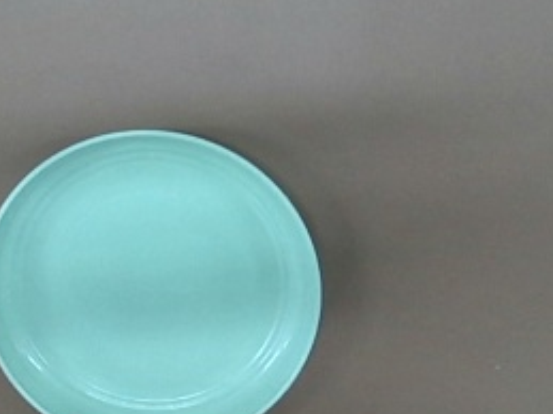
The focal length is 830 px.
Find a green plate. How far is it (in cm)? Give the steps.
Pixel: (152, 272)
Opposite edges: (32, 172), (267, 408)
Apparent size = √((267 - 32)² + (408 - 172)²) = 333 px
Actual size ≈ 19.6 cm
Distance = focal length × actual size / apparent size = 830 × 19.6 / 333 = 48.9 cm
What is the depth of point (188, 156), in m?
0.47
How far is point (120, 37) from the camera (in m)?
0.46
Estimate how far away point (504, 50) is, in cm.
46.3
